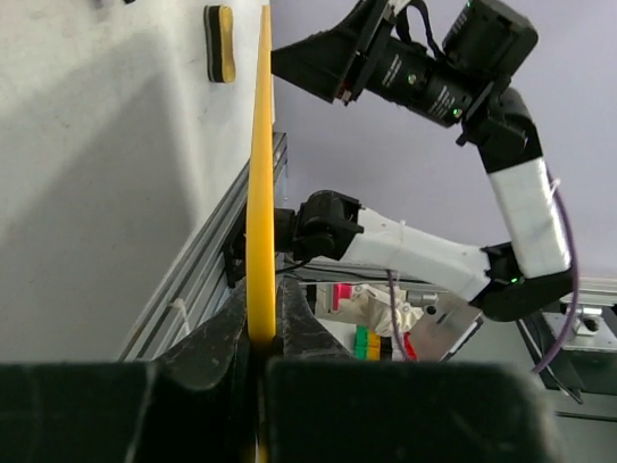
Between the spot at pixel x=278, y=44 and the spot at pixel x=495, y=9, the nearer to the camera turns out to be the spot at pixel x=495, y=9.
From the lens, the spot at pixel x=377, y=254 is about 0.587 m away.
Relative to the camera, the spot at pixel x=193, y=130 sits at a depth of 0.413 m.
In this image, the depth of the spot at pixel x=216, y=140 is roughly 0.478 m.
Looking at the spot at pixel x=152, y=114 and the spot at pixel x=597, y=438, the camera sits closer to the spot at pixel x=152, y=114.
